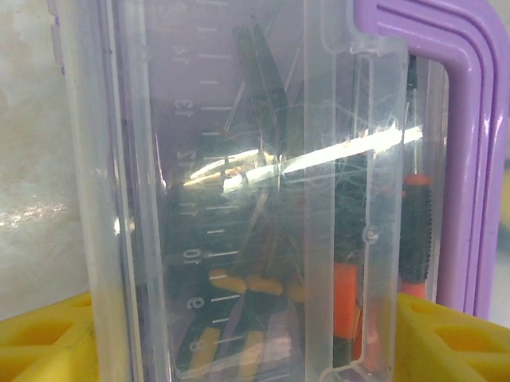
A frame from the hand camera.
| gripper-frame offset to the purple handle | right by 5.9 centimetres / up by 7.4 centimetres / forward by 3.1 centimetres |
